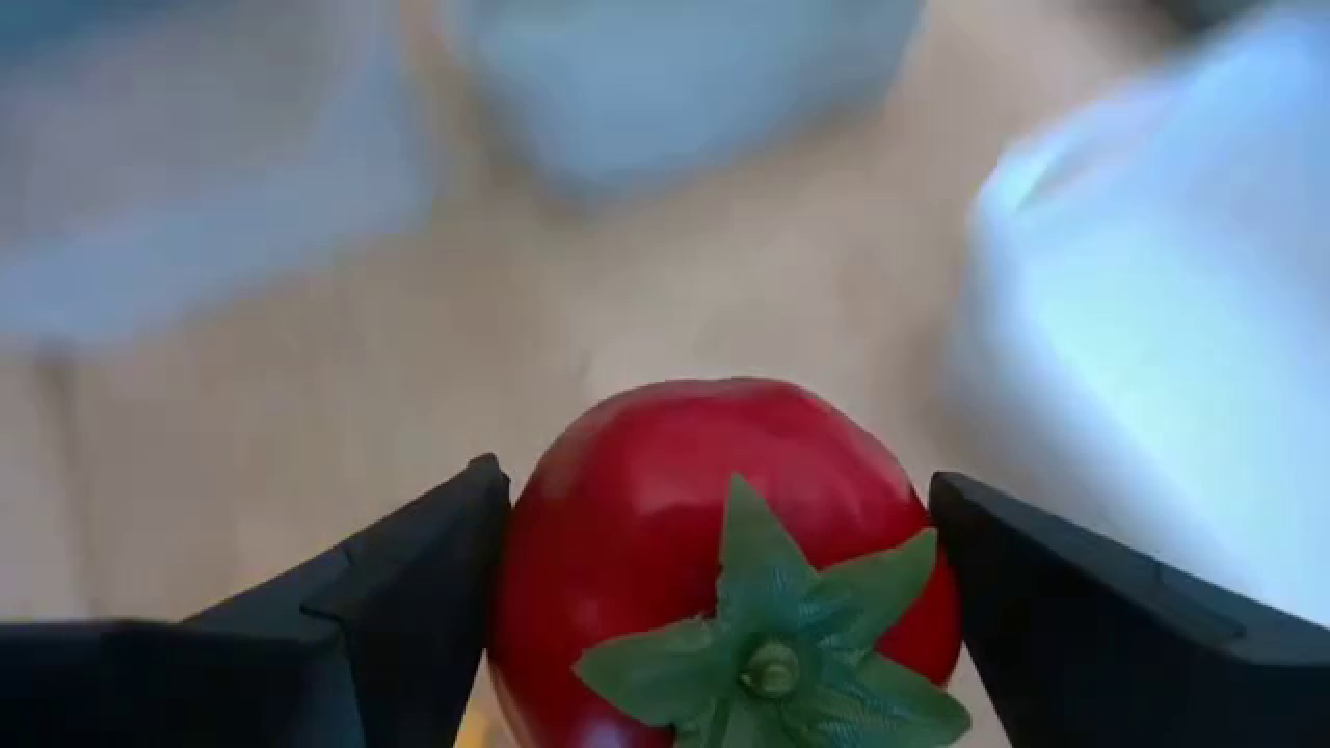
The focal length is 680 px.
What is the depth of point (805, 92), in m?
0.28
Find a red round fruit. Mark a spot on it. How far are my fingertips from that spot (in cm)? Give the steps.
Where the fingertips would meet: pixel (735, 494), depth ≈ 10.9 cm
Red round fruit: pixel (612, 568), depth ≈ 7.9 cm
Ahead = object depth - fingertip depth = 7.9 - 10.9 = -3.0 cm
Right of the fingertips ≈ -1.7 cm
Down from the fingertips ≈ 0.4 cm
Total distance = sqrt(ahead^2 + right^2 + down^2) = sqrt((-3.0)^2 + (-1.7)^2 + 0.4^2) = 3.5 cm
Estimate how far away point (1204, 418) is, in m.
0.24
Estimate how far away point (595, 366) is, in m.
0.27
